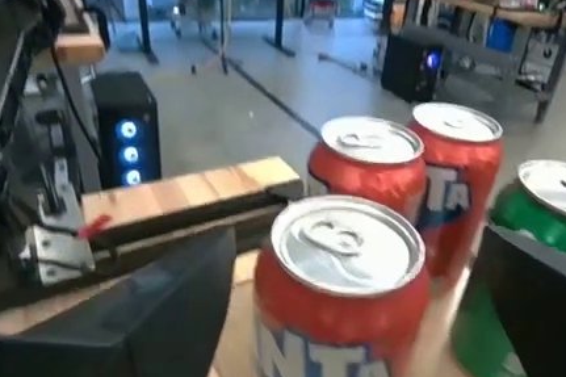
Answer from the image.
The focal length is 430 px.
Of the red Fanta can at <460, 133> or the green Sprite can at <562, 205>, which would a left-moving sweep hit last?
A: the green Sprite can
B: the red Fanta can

B

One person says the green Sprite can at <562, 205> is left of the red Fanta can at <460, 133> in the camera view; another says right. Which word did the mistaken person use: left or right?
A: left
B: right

A

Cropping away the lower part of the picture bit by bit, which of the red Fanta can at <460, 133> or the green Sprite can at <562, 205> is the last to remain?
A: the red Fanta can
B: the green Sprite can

A

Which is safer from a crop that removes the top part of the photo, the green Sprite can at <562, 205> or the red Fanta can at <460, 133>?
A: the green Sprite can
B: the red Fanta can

A

